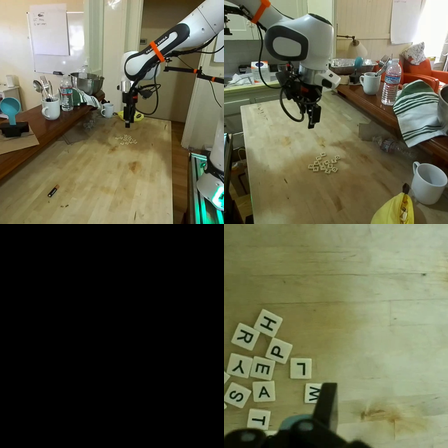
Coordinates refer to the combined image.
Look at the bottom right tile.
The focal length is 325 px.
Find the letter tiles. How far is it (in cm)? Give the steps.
Location: (263, 369)
Edge pixels: (251, 366), (273, 370)
Apparent size = sqrt((273 - 251)**2 + (370 - 366)**2) = 22 px
Real size ~ 1.9 cm
Depth = focal length * real size / apparent size = 325 * 1.9 / 22 = 28.1 cm
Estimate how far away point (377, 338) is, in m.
0.303
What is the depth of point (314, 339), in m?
0.292
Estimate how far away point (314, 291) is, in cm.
28.3
